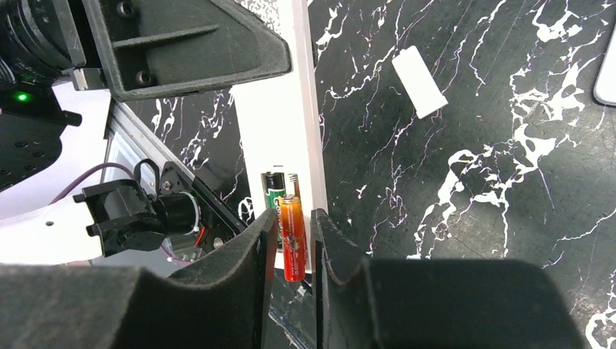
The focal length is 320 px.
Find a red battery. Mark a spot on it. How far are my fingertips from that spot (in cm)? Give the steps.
Where the fingertips would meet: pixel (291, 215), depth: about 14.9 cm
Red battery: pixel (291, 217), depth: about 15.2 cm
Ahead = object depth - fingertip depth = 15.2 - 14.9 = 0.3 cm
Right of the fingertips: about 0.0 cm
Down from the fingertips: about 0.2 cm
Distance = sqrt(ahead^2 + right^2 + down^2) = sqrt(0.3^2 + 0.0^2 + 0.2^2) = 0.4 cm
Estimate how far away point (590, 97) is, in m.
0.215
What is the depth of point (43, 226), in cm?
32.8
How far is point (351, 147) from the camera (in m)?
0.325
